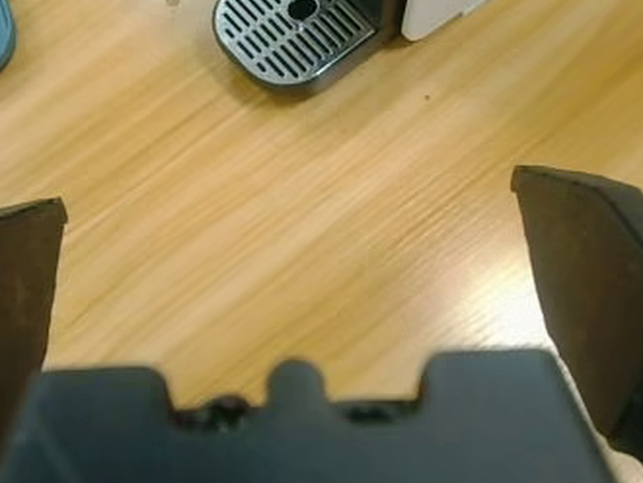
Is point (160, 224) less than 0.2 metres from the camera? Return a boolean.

false

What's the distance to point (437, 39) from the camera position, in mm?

370

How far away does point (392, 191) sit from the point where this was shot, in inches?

13.4

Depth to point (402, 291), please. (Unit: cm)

32.4

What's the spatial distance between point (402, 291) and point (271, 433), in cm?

27.7

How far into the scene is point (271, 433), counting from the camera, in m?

0.051

